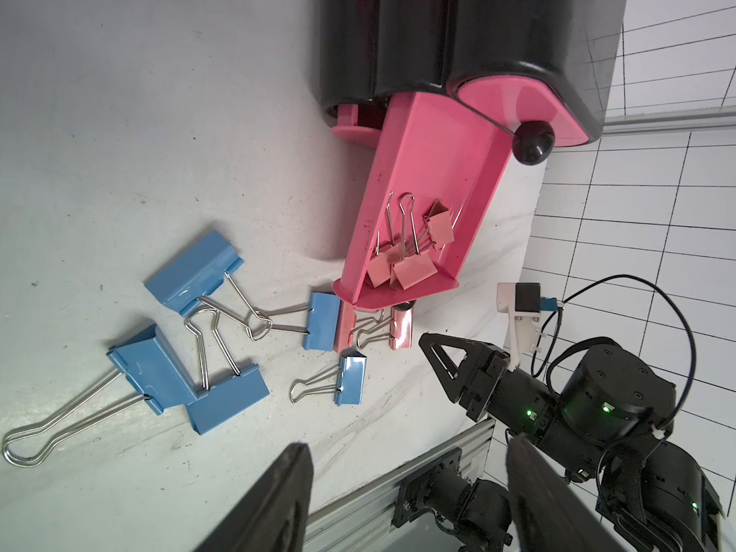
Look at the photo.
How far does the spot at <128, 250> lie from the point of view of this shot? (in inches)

7.7

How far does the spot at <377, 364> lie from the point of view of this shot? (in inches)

15.5

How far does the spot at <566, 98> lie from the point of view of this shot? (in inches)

6.9

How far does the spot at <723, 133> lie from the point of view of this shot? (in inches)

21.8

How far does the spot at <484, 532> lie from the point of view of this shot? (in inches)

17.3

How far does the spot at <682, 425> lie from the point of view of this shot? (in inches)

21.8

